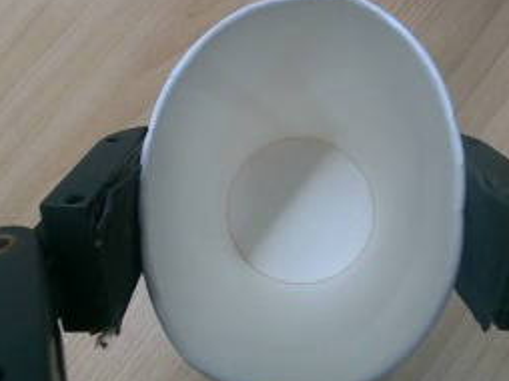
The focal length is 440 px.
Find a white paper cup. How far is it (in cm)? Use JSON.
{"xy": [301, 225], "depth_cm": 14.3}
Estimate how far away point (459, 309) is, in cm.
14.8
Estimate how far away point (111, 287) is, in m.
0.077
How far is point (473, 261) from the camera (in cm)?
8.3
